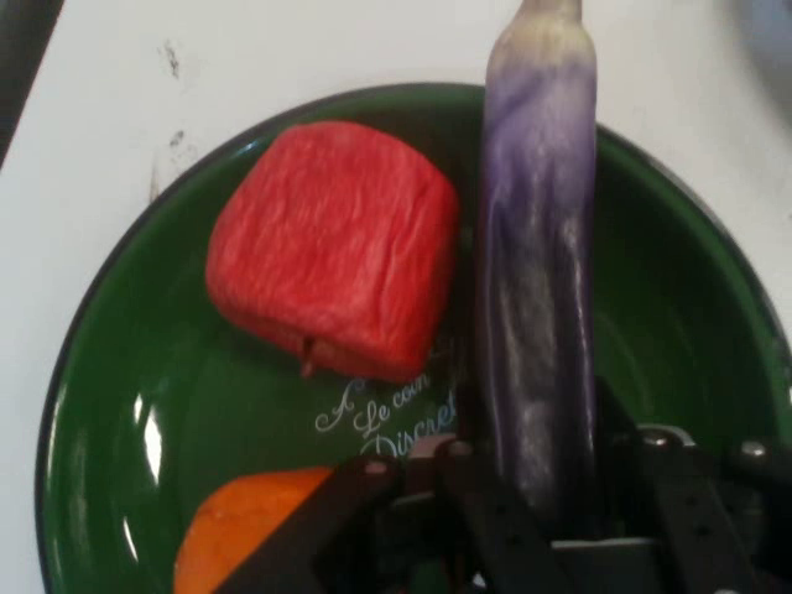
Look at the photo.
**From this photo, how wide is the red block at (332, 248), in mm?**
68 millimetres

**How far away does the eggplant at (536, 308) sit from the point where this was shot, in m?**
0.16 metres

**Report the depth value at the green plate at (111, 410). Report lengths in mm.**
255 millimetres

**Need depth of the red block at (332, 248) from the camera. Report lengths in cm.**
20 centimetres

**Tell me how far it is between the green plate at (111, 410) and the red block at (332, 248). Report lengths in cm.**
11 centimetres

